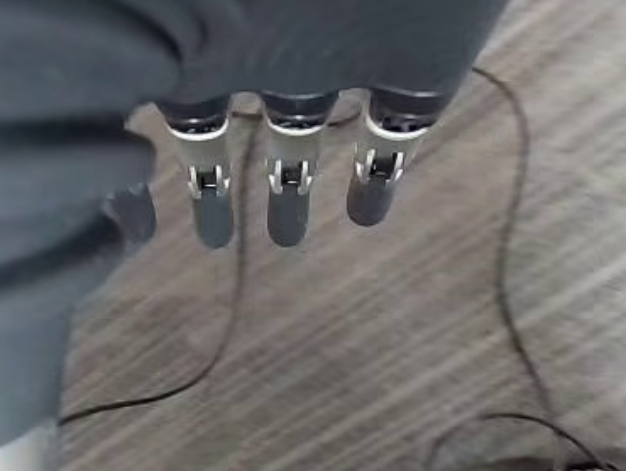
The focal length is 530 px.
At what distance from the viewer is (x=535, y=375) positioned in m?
0.530

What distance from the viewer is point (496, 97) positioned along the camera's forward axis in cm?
59.1

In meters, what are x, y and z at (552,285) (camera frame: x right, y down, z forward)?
(0.227, 0.051, 0.547)

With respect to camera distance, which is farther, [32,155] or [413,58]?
[413,58]

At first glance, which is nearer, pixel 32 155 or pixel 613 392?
pixel 32 155

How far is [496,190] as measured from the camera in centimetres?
57.3

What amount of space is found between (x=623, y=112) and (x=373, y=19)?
562mm

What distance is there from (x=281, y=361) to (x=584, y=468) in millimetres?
294

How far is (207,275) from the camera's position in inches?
23.73

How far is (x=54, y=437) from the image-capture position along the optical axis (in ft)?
0.245

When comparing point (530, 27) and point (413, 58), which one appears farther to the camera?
point (530, 27)

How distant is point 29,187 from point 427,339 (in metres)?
0.532

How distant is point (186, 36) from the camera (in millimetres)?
72

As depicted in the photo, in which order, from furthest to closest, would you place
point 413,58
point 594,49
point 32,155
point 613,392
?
point 594,49, point 613,392, point 413,58, point 32,155

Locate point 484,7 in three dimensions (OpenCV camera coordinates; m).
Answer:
(0.026, -0.034, 0.094)

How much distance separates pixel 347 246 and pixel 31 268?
0.532m

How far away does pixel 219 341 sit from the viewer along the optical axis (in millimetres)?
582

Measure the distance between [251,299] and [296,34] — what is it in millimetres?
515

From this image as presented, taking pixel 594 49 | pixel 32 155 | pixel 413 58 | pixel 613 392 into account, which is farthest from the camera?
pixel 594 49

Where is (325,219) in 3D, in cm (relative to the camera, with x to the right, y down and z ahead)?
(1.3, -1.6, 59.2)

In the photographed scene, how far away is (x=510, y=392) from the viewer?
529mm

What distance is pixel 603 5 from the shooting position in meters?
0.593

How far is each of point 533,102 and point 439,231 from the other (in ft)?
0.496
